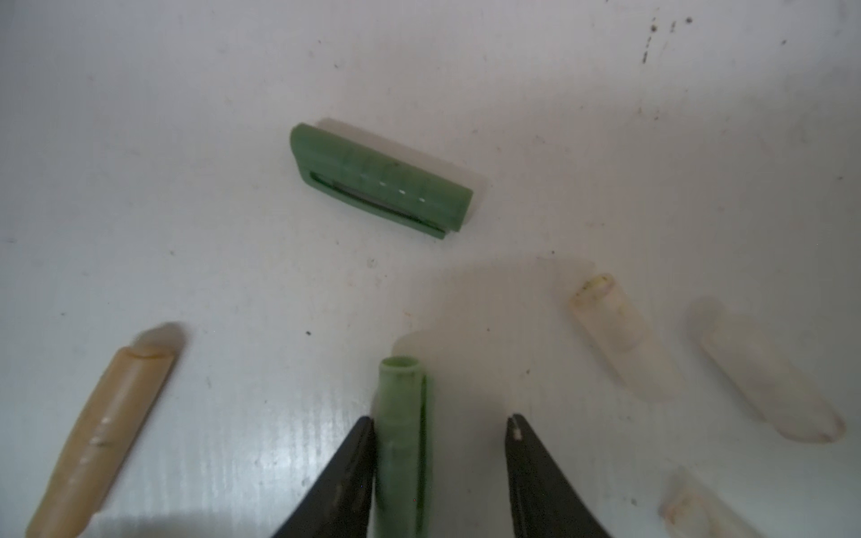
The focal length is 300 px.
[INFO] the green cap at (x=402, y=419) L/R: left
